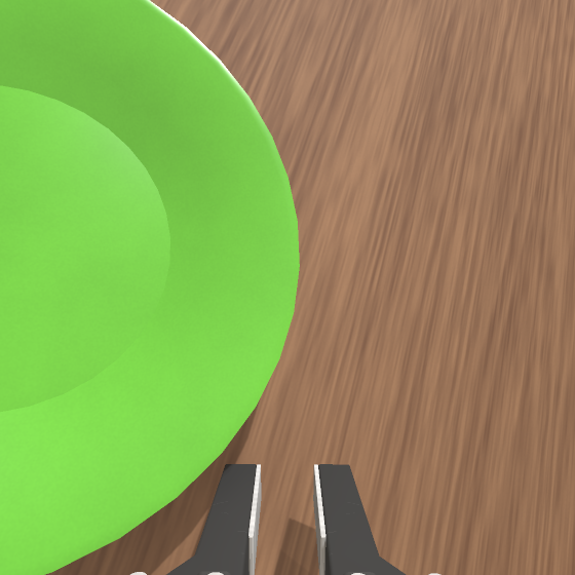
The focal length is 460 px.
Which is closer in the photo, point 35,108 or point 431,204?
point 35,108

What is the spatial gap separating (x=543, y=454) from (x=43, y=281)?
0.634 feet

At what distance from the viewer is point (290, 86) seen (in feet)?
0.598

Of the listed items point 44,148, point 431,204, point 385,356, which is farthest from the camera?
point 431,204

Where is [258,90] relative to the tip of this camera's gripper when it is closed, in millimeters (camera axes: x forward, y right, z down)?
(42, -11, -132)

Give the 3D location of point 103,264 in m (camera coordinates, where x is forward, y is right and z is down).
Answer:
(0.136, -0.055, -0.007)

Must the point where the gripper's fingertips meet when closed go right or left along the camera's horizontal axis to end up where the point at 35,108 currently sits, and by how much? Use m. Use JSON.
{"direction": "left", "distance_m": 0.077}

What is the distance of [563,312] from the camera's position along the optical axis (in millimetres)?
209

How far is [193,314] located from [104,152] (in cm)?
5.9

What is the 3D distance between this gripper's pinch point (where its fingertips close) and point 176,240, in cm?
8.1

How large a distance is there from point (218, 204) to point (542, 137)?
0.181 metres

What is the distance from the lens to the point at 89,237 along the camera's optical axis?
5.39 inches

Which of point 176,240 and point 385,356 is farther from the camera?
point 385,356

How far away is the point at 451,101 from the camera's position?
0.215 m

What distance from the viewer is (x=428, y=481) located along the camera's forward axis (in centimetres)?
16.3

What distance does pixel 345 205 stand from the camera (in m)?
0.178

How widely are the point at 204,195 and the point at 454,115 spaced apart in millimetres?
133

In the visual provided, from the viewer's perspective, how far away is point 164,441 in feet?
0.392

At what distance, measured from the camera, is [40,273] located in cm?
13.0

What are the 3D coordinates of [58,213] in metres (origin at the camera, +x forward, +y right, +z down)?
(0.135, -0.067, -0.022)

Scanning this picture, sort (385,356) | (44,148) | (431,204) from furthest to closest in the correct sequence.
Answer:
(431,204) → (385,356) → (44,148)

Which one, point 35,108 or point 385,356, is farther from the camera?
point 385,356

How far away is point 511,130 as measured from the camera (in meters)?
0.225

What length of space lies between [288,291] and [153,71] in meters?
0.082

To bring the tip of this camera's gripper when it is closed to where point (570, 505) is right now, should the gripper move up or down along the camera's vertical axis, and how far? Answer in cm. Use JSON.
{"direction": "down", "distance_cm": 3.0}

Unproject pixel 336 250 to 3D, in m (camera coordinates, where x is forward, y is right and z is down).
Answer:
(0.172, 0.018, -0.014)

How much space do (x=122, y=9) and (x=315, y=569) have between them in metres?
0.182
